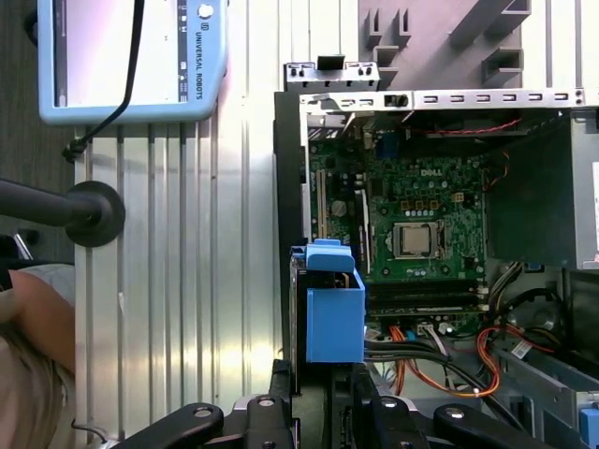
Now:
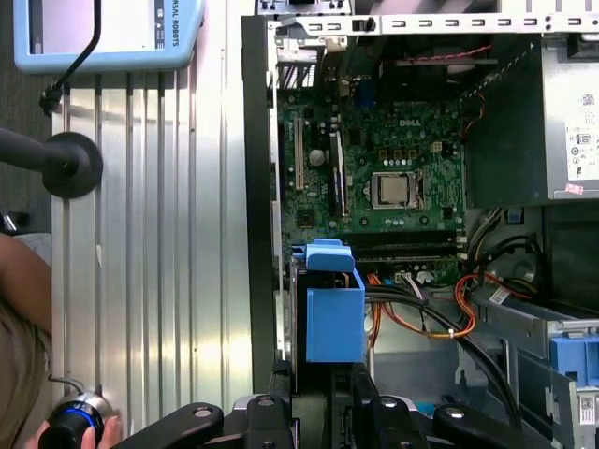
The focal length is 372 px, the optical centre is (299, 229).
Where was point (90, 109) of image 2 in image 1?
[112, 158]
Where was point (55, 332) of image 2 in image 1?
[78, 379]
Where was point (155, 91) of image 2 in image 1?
[177, 140]
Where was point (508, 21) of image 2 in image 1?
[539, 95]
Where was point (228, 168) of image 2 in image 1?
[250, 213]
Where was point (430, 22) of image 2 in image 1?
[461, 98]
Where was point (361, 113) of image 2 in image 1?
[383, 163]
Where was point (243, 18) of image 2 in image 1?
[277, 93]
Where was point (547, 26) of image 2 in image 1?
[578, 101]
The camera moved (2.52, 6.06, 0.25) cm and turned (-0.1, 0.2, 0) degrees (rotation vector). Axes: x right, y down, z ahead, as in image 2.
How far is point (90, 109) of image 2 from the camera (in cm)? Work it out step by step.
Match in image 1: (112, 158)
Lens distortion: small
With the camera's turn undone = (112, 158) rotated by (0.1, -0.2, 0) degrees = (110, 157)
Parallax in y = 157 - 109 = 48 px
Pixels from centre = 157 - 229 = -72 px
Depth = (focal length × move down - pixels from centre × move ahead) / parallax = (372 × 6.06 - (-72) × 0.25) / 48 = (2254.32 - (-18)) / 48 = 2272.32 / 48 = 47.3 cm
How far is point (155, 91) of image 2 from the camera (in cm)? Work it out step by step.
Match in image 1: (177, 140)
Lens distortion: small
With the camera's turn undone = (177, 140) rotated by (0.1, -0.2, 0) degrees = (176, 139)
Parallax in y = 139 - 91 = 48 px
Pixels from centre = 139 - 229 = -90 px
Depth = (focal length × move down - pixels from centre × move ahead) / parallax = (372 × 6.06 - (-90) × 0.25) / 48 = (2254.32 - (-22.5)) / 48 = 2276.82 / 48 = 47.4 cm
